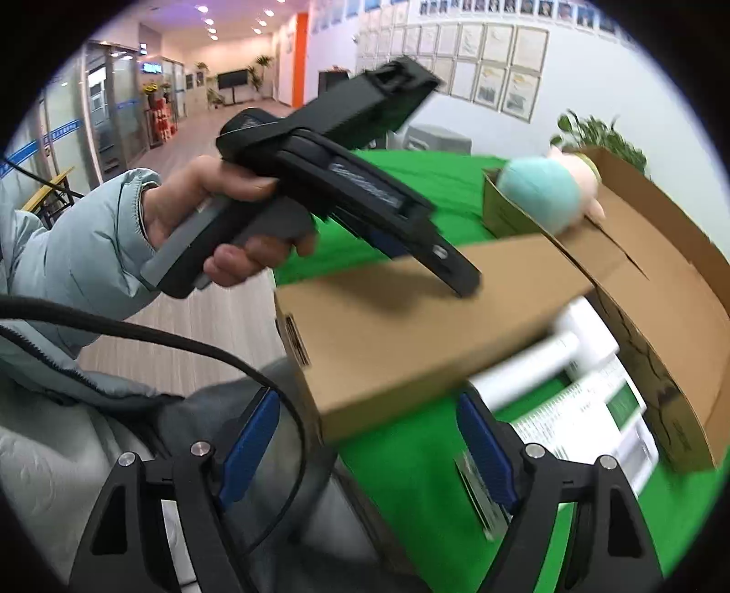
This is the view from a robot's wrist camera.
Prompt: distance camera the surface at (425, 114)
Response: 69.9 in.

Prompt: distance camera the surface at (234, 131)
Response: 4.1 in.

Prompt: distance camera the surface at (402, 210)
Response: 4.0 in.

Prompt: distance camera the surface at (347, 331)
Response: 5.3 in.

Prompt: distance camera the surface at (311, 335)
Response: 5.2 in.

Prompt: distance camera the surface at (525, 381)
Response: 5.9 in.

